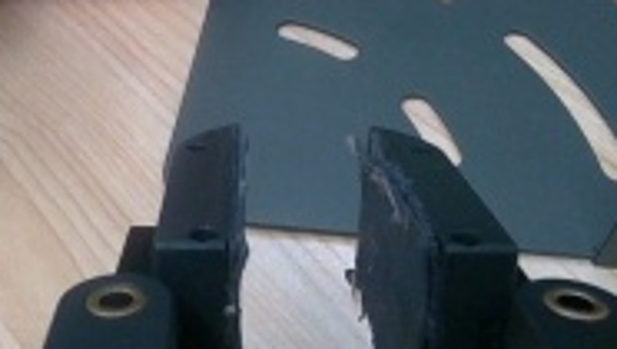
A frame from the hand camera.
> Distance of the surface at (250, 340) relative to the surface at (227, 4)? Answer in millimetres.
Just about 111 mm.
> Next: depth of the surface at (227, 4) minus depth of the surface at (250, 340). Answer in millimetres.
66 mm more distance.
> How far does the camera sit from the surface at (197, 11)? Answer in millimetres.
The surface at (197, 11) sits about 222 mm away.
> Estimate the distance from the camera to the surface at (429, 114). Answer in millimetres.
Roughly 195 mm from the viewpoint.
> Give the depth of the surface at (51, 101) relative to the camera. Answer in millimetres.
196 mm or so.
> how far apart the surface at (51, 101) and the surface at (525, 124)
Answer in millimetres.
Around 128 mm, point to point.
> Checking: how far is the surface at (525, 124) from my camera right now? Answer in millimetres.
About 193 mm from the camera.
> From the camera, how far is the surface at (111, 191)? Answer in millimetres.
The depth is 178 mm.
